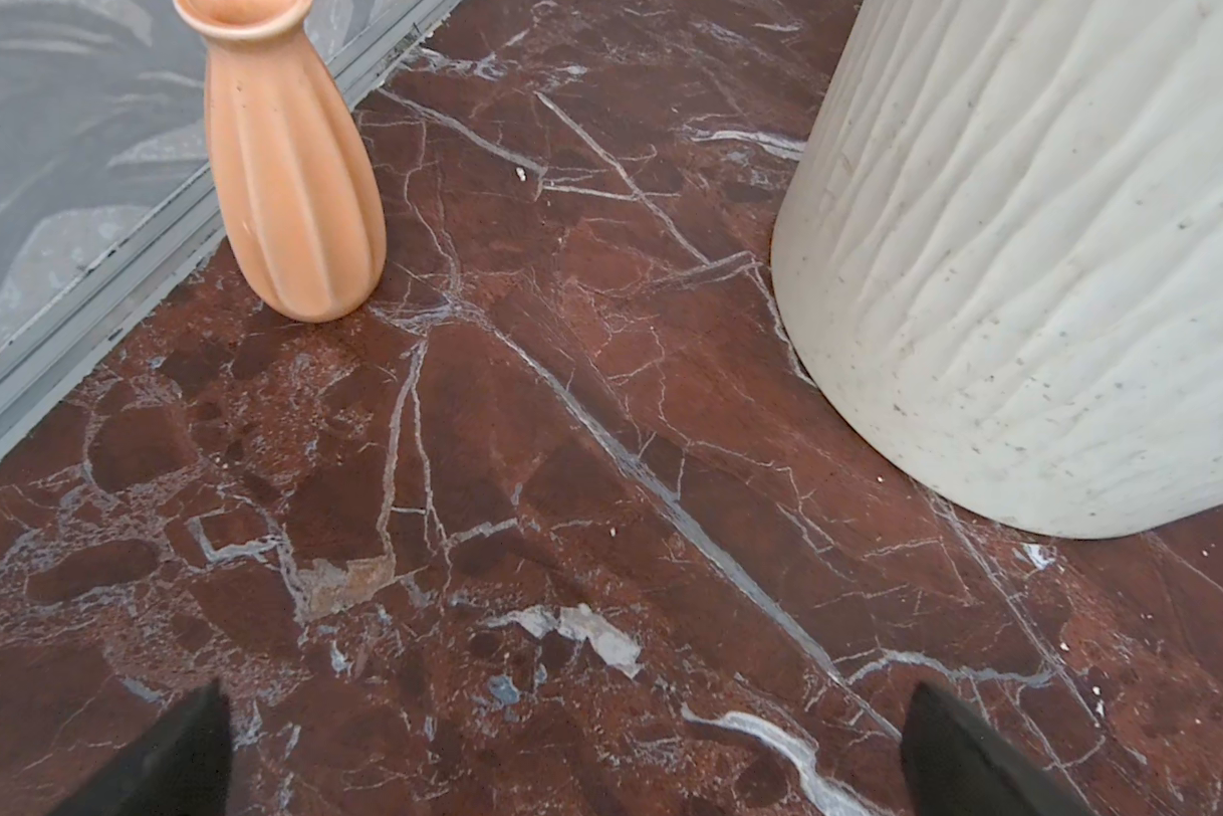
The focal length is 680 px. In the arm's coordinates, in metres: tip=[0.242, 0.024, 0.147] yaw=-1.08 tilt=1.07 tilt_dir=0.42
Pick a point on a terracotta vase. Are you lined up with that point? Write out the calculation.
Terracotta vase: at (282, 139)
Where the gripper would land if lowered straight down: (501, 795)
Gap right in the picture: about -0.083 m
Gap up in the picture: about 0.163 m
Picture right, in the arm's axes = (cos(yaw), sin(yaw)) = (cos(-1.08), sin(-1.08)) = (0.471, -0.882)
Picture up, in the arm's axes = (-sin(yaw), cos(yaw)) = (0.882, 0.471)
Move = gap right * picture right + gap up * picture up = -0.083 * (0.471, -0.882) + 0.163 * (0.882, 0.471) = (0.105, 0.150) m
New position = tip + move = (0.242, 0.024) + (0.105, 0.150) = (0.347, 0.174) m
Distance to move = sqrt(0.105^2 + 0.150^2) = 0.183 m
Lined up (within 0.02 m)? 0.183 >= 0.02, so no
